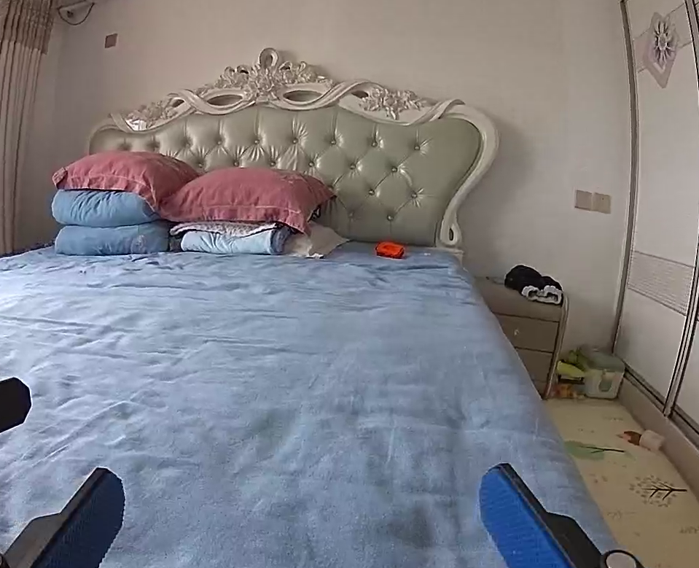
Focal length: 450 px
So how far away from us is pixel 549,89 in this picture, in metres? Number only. 1.883
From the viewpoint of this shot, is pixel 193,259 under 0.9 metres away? No
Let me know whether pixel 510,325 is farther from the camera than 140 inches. No
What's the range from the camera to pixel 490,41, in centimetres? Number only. 188.8
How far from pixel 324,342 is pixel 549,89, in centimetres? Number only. 192.4
